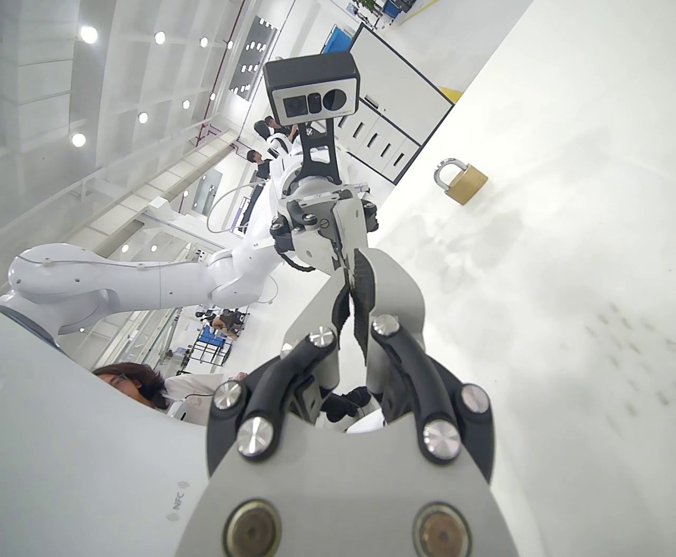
* **the point at 120,155 observed depth (m):** 3.74
* **measured distance the point at 105,160 to the point at 200,348 (m):** 3.60
* **shallower of the point at 179,323 and the point at 105,160:** point at 105,160
